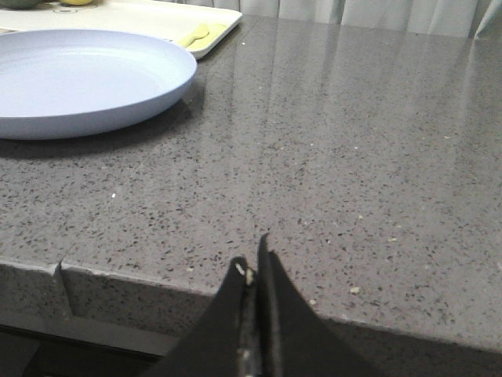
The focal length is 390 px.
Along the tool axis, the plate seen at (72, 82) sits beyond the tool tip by 27 cm.
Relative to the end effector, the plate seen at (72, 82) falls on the left.
